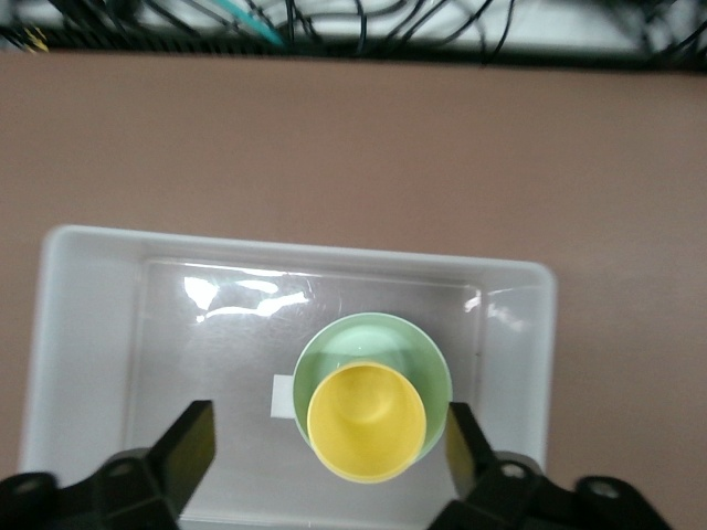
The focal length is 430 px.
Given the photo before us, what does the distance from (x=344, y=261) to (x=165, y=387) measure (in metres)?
0.189

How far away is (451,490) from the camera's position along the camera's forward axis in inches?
14.30

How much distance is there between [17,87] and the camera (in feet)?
1.202

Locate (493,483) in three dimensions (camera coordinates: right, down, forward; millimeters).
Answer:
(33, 51, 103)

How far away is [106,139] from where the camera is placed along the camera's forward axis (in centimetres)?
36.6

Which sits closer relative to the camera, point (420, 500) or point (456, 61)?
point (420, 500)

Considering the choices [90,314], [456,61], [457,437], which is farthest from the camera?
[456,61]

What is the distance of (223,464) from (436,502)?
0.184 m

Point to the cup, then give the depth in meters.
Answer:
(367, 422), 0.344 meters

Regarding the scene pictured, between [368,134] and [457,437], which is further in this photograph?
[368,134]

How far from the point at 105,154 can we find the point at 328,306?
233 mm

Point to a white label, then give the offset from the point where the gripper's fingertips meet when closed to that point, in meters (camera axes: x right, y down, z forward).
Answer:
(282, 398), offset (-0.053, 0.046, 0.197)

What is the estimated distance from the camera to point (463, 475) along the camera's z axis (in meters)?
0.127

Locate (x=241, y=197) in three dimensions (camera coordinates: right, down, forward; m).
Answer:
(-0.099, -0.062, 0.367)

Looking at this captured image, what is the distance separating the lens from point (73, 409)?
0.297 meters

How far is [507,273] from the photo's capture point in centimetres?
28.9

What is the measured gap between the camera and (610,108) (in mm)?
380

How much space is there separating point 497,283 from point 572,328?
0.304 ft

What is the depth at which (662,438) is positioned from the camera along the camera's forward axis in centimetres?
36.9
